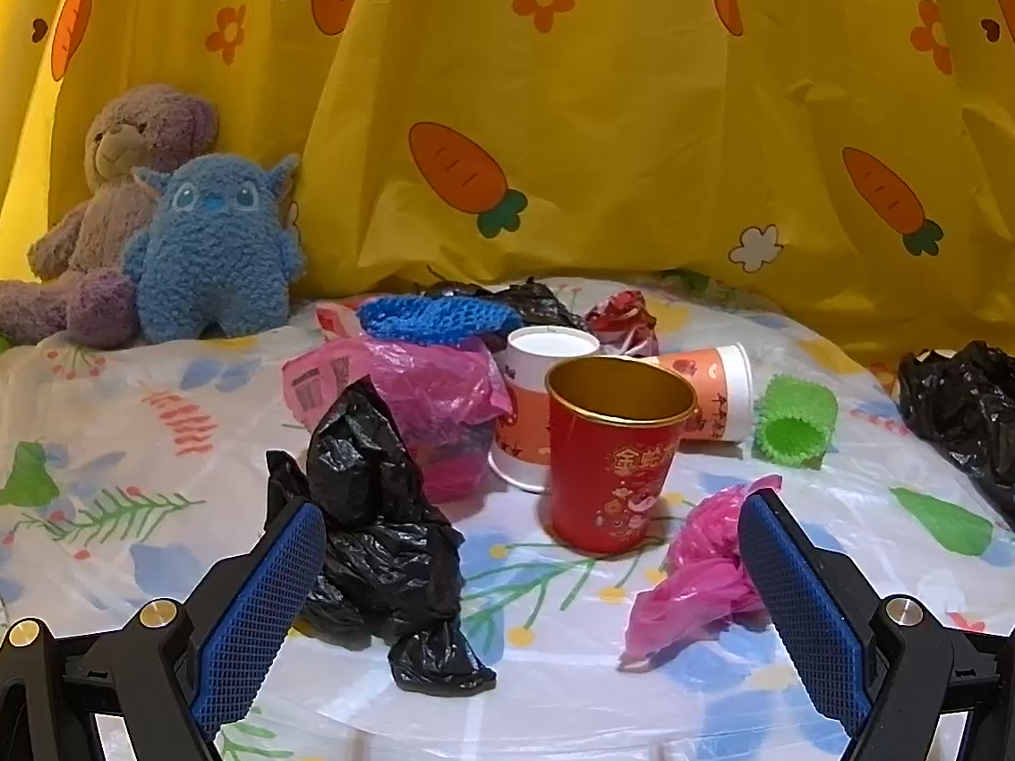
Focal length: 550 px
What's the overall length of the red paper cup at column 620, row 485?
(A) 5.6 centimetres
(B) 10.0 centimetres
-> B
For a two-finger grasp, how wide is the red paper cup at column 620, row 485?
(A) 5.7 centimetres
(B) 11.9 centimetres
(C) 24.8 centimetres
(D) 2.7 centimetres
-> A
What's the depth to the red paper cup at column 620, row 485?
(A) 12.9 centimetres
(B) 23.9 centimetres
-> B
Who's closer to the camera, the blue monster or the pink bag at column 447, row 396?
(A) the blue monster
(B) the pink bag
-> B
